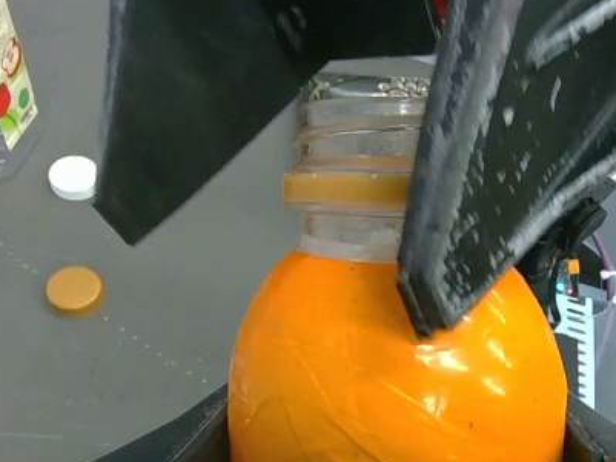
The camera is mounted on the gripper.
In the frame, is the bottle to the right or to the left of the orange cap at (74, 290)?
A: left B: right
=> B
Looking from the bottle in the image, is the orange cap at (74, 290) up or down?
A: up B: down
=> A
Assess: does a 5 inches forward motion of the gripper take the fingertips past the orange cap at (74, 290)?
A: Yes B: No
=> B
